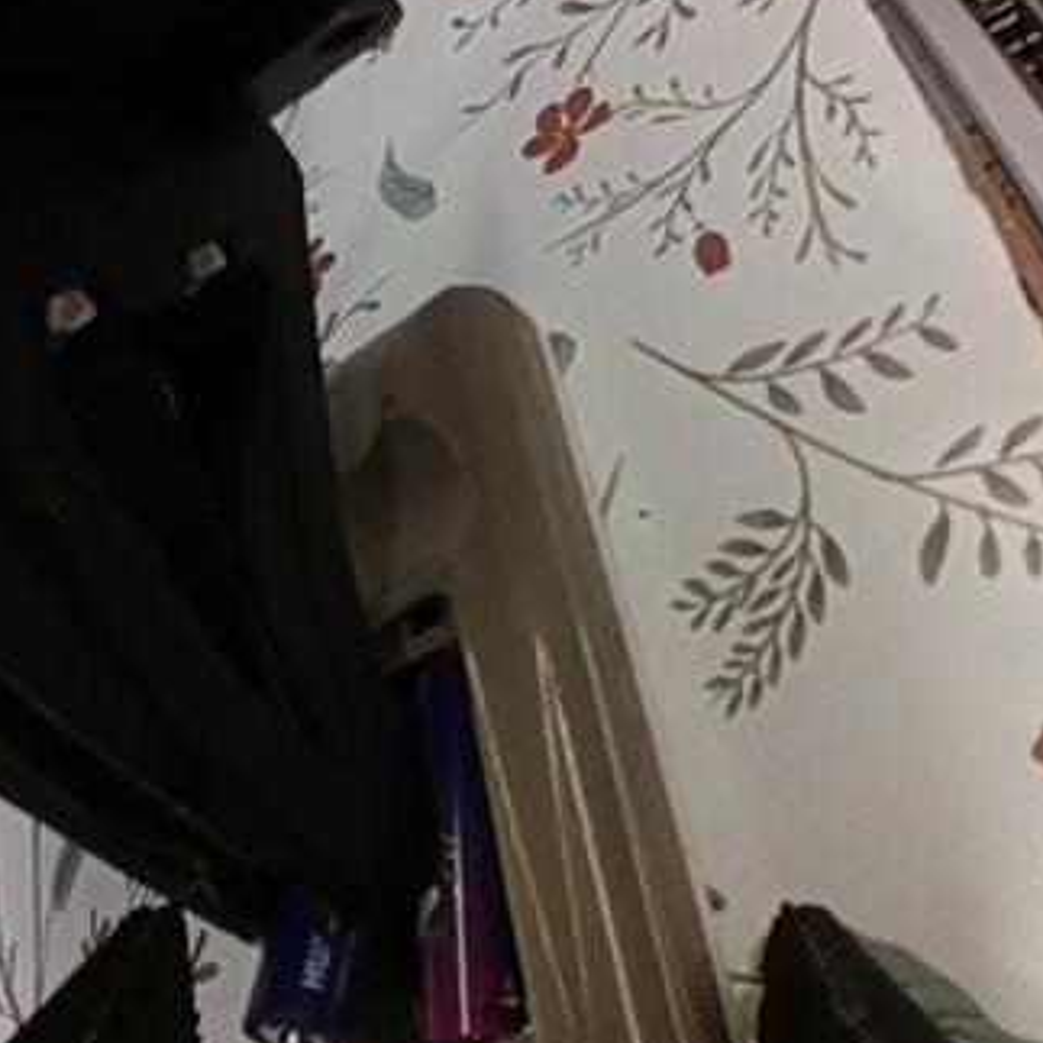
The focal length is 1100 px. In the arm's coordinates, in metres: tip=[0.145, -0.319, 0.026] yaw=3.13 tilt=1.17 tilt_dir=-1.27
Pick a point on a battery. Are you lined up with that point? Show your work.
Battery: pixel (473, 1002)
Where the gripper would land if it went straight down: (501, 965)
Offset right in the picture ~ -0.004 m
Offset up in the picture ~ -0.004 m
Picture right, in the arm's axes = (cos(yaw), sin(yaw)) = (cos(3.13), sin(3.13)) = (-1.000, 0.012)
Picture up, in the arm's axes = (-sin(yaw), cos(yaw)) = (-0.012, -1.000)
Move = offset right * picture right + offset up * picture up = -0.004 * (-1.000, 0.012) + (-0.004) * (-0.012, -1.000) = (0.004, 0.004) m
Target = tip + move = (0.145, -0.319) + (0.004, 0.004) = (0.149, -0.315) m
Distance to move = sqrt(0.004**2 + 0.004**2) = 0.006 m
Lined up (within 0.02 m)? 0.006 < 0.02, so yes
